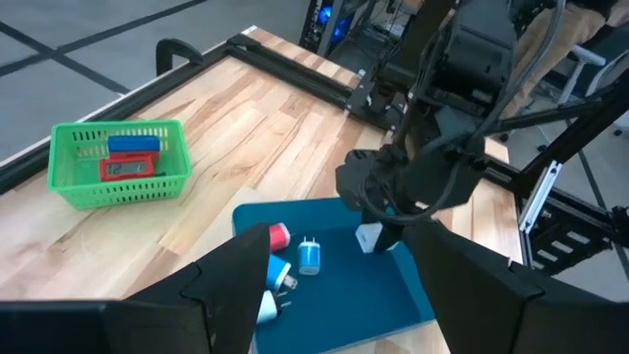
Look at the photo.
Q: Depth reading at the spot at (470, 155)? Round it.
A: Looks like 26 cm.
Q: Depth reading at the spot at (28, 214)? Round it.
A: Looks like 38 cm.
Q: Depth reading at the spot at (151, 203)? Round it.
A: Looks like 44 cm.
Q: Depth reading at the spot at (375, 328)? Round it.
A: Looks like 41 cm.
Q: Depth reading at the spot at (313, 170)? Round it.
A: Looks like 58 cm.
